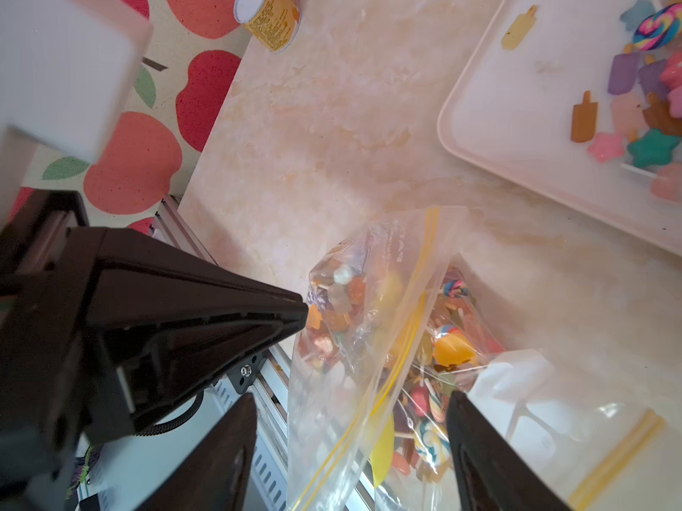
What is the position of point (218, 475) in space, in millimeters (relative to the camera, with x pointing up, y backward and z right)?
(-51, -74, -30)

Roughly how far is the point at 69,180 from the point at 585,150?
2.271 feet

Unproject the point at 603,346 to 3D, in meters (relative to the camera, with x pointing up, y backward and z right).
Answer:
(-0.059, -0.196, 0.183)

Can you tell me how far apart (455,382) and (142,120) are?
601mm

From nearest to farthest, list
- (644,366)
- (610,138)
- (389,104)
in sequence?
(644,366), (610,138), (389,104)

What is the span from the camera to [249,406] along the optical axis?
92 millimetres

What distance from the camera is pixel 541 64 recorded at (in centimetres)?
23.5

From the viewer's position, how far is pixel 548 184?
8.77 inches

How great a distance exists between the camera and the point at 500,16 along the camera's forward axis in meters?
0.26

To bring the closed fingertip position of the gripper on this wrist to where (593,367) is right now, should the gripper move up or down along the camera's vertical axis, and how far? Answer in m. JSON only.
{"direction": "down", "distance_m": 0.025}

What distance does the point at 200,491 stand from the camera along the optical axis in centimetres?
6.6

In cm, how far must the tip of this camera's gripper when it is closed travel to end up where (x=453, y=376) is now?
11.5

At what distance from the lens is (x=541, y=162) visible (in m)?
0.23

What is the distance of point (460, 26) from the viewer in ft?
0.92

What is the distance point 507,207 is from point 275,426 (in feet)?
1.09

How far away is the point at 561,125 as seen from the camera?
0.729ft

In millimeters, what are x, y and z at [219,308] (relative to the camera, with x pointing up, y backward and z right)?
(-17, -99, -41)

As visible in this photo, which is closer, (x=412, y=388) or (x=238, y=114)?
(x=412, y=388)

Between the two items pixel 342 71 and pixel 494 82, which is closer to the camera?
pixel 494 82

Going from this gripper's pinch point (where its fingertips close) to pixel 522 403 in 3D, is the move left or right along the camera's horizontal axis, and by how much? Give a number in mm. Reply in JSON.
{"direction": "right", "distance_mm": 98}

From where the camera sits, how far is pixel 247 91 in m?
0.48

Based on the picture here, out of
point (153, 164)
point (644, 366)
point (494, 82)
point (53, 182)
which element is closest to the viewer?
point (644, 366)

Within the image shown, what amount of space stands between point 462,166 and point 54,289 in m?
0.28

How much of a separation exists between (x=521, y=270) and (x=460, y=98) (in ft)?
0.53

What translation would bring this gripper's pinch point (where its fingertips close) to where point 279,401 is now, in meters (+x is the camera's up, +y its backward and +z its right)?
(-0.116, -0.256, -0.077)

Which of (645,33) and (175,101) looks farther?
(175,101)

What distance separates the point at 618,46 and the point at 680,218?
13.0 cm
